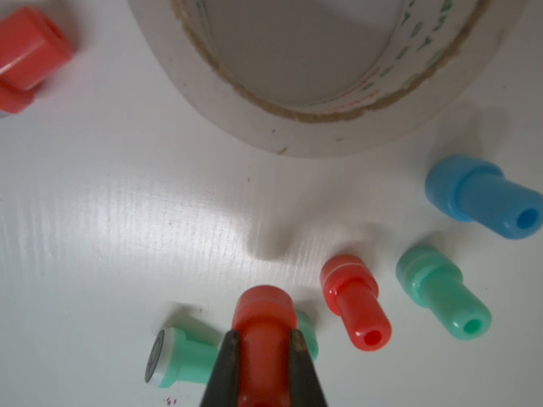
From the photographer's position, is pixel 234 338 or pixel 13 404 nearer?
pixel 234 338

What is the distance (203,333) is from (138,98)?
12.1 cm

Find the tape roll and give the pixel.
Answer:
(207, 93)

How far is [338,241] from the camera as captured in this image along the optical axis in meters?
0.137

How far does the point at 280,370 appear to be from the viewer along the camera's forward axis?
0.076 m

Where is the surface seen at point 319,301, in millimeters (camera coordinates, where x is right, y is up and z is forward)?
(27, -52, 150)

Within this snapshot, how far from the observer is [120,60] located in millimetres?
99

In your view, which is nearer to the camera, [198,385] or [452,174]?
[452,174]

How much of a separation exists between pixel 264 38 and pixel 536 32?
11.4 cm

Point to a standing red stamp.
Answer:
[355, 299]

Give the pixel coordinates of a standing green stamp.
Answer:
(440, 295)

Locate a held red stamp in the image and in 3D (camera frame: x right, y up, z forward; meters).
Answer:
(262, 359), at (-0.003, -0.043, 0.078)

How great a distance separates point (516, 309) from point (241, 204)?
178 mm

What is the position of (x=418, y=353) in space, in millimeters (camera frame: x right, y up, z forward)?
(94, -90, 171)

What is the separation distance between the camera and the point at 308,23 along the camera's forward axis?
0.101 meters

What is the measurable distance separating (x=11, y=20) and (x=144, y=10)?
6.1 centimetres

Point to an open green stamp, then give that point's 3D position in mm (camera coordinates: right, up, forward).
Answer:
(174, 355), at (-49, -72, 131)

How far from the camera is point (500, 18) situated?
0.227ft

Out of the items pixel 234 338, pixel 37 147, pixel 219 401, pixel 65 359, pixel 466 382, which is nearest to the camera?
pixel 219 401

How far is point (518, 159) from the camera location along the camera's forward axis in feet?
0.428

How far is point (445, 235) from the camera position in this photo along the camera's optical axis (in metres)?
0.141

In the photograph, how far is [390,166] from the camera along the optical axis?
12.5 centimetres
